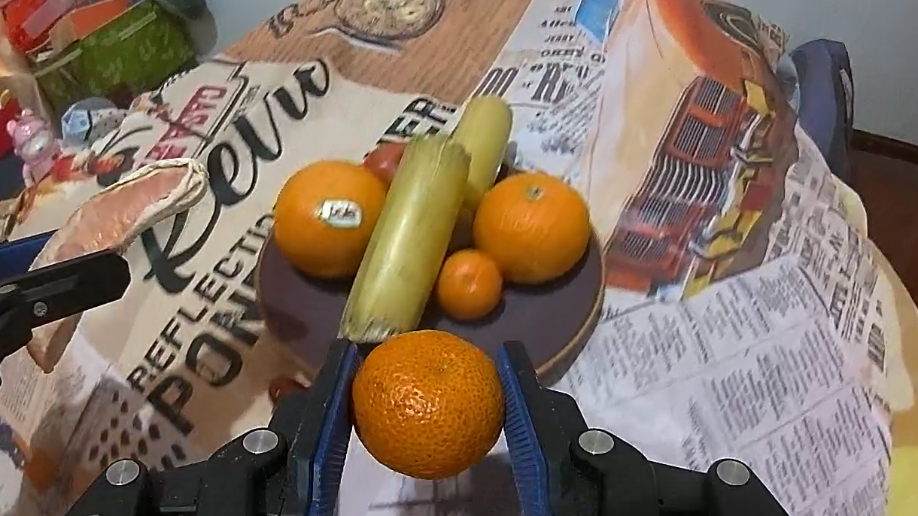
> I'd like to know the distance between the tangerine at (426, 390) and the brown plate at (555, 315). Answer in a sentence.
In the real scene, the tangerine at (426, 390) and the brown plate at (555, 315) are separated by 14.3 centimeters, point to point.
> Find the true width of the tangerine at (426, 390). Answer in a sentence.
The real-world width of the tangerine at (426, 390) is close to 3.4 centimeters.
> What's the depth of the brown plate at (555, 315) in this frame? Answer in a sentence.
Relative to the camera, the brown plate at (555, 315) sits at a depth of 22.5 centimeters.
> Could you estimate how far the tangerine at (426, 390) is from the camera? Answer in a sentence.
From the viewpoint of this photo, the tangerine at (426, 390) is 9.8 centimeters away.
